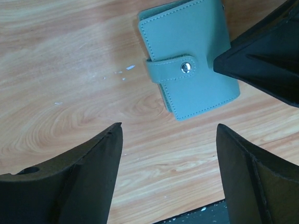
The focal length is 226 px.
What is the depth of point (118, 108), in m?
0.233
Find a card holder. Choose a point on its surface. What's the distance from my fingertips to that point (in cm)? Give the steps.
Where the fingertips would meet: pixel (169, 128), depth ~ 14.9 cm
Card holder: pixel (188, 52), depth ~ 20.4 cm
Ahead = object depth - fingertip depth = 20.4 - 14.9 = 5.5 cm
Right of the fingertips ~ 1.7 cm
Down from the fingertips ~ -6.2 cm
Distance = sqrt(ahead**2 + right**2 + down**2) = sqrt(5.5**2 + 1.7**2 + (-6.2)**2) = 8.5 cm
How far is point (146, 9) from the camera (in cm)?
20.1
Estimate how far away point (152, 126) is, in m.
0.248
